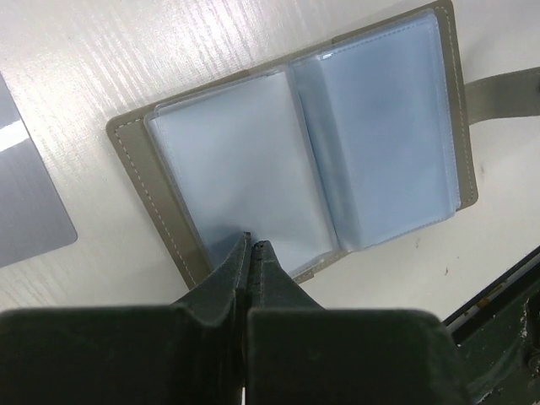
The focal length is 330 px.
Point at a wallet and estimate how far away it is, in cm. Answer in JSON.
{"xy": [329, 151], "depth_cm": 14.9}
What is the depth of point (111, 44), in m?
0.119
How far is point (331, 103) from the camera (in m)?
0.141
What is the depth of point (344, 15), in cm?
14.8
